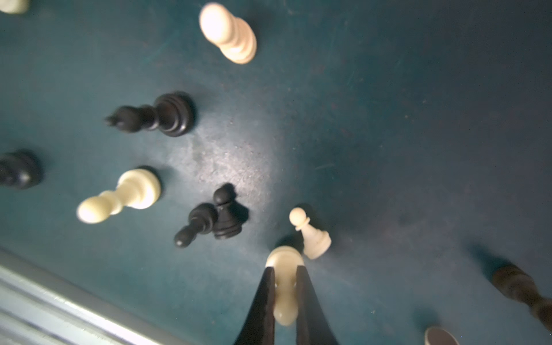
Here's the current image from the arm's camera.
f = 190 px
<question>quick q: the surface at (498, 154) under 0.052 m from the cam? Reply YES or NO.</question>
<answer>NO</answer>
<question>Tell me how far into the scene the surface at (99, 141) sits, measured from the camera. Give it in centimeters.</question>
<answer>11.3 cm</answer>
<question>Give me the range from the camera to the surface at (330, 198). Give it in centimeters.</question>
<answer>10.7 cm</answer>
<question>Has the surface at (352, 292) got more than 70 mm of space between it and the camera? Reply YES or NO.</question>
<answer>YES</answer>
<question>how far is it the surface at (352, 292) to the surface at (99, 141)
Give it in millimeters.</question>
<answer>174 mm</answer>
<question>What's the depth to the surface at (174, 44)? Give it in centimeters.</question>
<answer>9.6 cm</answer>
